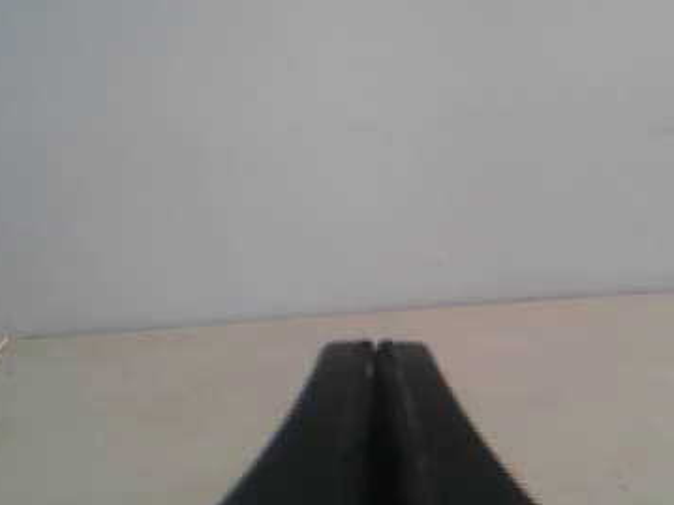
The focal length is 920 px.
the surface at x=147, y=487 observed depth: 0.559 m
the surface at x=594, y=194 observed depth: 0.639 m
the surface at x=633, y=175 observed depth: 0.630 m
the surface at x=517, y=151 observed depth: 0.629 m
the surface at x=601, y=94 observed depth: 0.605 m
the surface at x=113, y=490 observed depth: 0.563 m
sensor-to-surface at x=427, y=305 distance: 0.699 m
